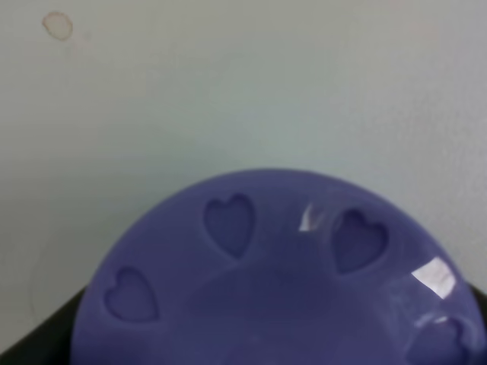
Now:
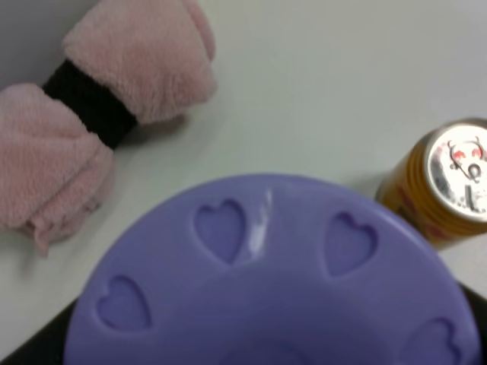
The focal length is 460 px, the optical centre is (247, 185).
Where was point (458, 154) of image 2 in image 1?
out of view
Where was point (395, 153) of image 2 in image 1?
out of view
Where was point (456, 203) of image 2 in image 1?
out of view
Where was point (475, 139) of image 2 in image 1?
out of view
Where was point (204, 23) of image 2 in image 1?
out of view
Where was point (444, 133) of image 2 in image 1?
out of view
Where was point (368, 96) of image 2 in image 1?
out of view
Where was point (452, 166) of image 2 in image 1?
out of view
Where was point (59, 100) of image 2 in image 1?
out of view
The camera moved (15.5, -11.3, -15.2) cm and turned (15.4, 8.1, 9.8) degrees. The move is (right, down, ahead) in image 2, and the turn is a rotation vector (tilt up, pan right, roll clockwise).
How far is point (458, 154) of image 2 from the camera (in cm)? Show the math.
Same point in image 1: out of view, so can't triangulate
Depth ≈ 25.7 cm
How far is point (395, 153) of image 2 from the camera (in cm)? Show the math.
Same point in image 1: out of view, so can't triangulate
Depth ≈ 33.7 cm
